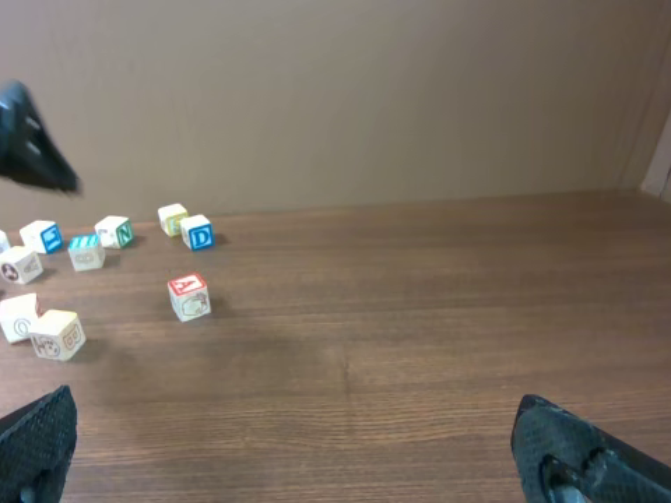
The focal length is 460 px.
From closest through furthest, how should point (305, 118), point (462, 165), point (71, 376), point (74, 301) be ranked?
1. point (71, 376)
2. point (74, 301)
3. point (305, 118)
4. point (462, 165)

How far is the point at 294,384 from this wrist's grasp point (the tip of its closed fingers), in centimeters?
26.2

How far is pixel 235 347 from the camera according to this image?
0.384 meters

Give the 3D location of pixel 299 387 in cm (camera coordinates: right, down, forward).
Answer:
(-2.8, 10.4, 34.5)

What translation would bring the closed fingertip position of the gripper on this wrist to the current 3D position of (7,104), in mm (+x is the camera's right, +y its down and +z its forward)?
(-179, -119, 148)

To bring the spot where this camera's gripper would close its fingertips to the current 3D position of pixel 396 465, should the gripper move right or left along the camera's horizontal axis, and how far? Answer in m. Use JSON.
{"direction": "right", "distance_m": 0.047}

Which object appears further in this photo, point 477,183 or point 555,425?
point 477,183

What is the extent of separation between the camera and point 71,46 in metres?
0.495

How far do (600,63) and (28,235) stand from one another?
74.7 centimetres

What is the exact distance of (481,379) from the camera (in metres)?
0.357

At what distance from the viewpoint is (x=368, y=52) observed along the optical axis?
0.551m

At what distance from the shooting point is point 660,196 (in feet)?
2.220

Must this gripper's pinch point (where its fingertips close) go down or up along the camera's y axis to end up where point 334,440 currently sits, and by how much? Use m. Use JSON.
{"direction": "down", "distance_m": 0.092}

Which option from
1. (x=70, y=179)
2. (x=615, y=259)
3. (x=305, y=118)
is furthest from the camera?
(x=305, y=118)

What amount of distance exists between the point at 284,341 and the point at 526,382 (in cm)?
19.2

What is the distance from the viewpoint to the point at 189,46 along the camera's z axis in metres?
0.515

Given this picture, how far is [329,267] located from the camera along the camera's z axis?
19.64 inches

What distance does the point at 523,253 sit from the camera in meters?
0.525

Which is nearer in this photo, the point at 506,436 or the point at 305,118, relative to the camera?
the point at 506,436

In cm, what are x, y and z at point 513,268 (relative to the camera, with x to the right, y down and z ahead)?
(18.7, 1.9, 49.8)

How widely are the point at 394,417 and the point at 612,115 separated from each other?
1.791 ft

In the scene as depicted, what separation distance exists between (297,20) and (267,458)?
0.464 metres

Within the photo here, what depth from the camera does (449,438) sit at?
12.16 inches

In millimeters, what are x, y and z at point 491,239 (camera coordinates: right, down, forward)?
(183, -14, 555)

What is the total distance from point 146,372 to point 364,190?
0.390 metres

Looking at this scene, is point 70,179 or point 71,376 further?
point 71,376

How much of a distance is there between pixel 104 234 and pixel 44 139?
0.266m
